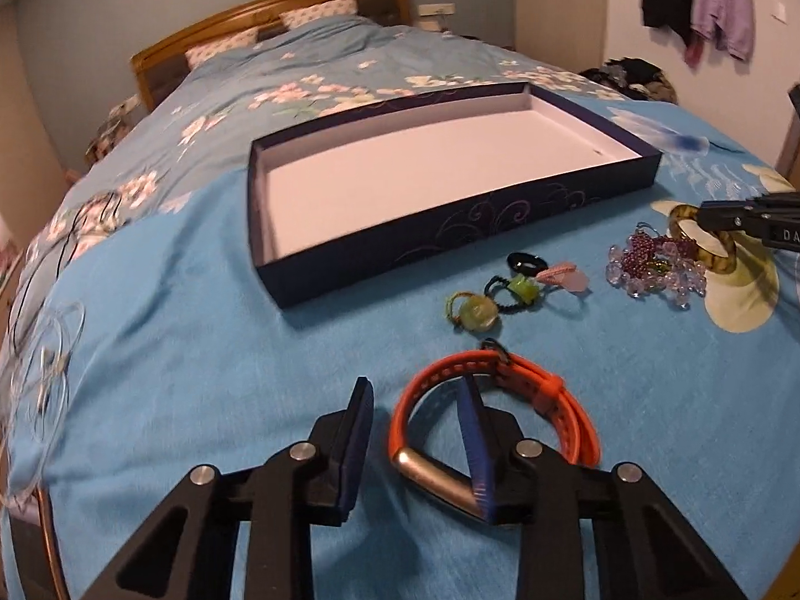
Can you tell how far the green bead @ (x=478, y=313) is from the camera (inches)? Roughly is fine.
Approximately 6 inches.
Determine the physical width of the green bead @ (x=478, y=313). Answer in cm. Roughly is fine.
Approximately 2 centimetres.
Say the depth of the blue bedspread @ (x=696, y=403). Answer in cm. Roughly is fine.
Approximately 11 centimetres.
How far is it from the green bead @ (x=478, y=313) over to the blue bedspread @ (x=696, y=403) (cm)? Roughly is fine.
Approximately 12 centimetres.
